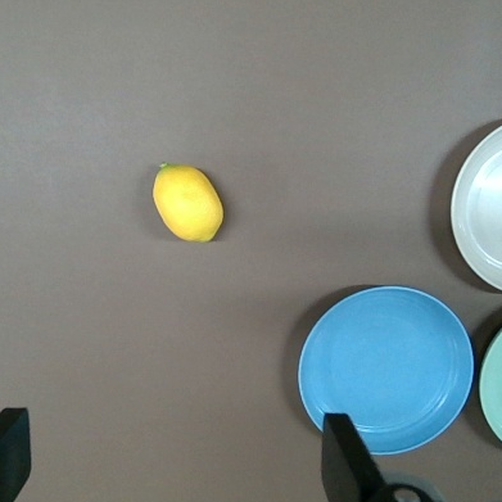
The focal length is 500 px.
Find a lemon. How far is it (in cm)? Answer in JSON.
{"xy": [188, 204], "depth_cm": 49.6}
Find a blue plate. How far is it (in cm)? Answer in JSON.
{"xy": [385, 362], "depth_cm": 57.3}
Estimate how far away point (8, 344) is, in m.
0.575
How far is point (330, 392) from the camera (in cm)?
57.8
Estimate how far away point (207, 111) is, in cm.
53.9
